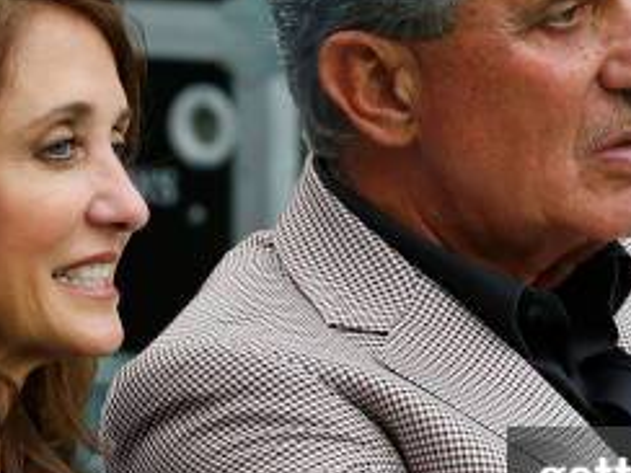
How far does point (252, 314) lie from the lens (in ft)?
20.2

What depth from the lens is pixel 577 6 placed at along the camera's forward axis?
20.6 ft

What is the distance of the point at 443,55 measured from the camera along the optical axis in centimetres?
628

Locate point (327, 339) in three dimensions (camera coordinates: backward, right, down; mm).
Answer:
(-6074, 10, 85)

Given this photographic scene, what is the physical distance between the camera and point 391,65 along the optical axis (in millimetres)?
6322

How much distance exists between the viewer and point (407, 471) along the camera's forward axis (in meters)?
5.97

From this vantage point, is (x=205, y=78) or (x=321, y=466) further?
(x=205, y=78)

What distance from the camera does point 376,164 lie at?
253 inches

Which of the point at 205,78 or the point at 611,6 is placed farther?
the point at 205,78

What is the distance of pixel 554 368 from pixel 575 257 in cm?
22

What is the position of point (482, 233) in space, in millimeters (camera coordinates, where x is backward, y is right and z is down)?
(-6371, 144, -2)

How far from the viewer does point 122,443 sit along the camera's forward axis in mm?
6066

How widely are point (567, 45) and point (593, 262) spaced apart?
0.28 m

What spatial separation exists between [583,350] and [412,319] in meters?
0.29

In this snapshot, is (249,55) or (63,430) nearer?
(63,430)

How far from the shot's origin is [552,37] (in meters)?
6.28

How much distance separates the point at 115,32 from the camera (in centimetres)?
576

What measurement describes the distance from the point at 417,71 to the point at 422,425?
0.46m

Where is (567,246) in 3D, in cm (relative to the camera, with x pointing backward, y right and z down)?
(-639, 22, 1)

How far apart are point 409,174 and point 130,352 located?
475 cm

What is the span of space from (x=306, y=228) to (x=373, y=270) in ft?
0.40
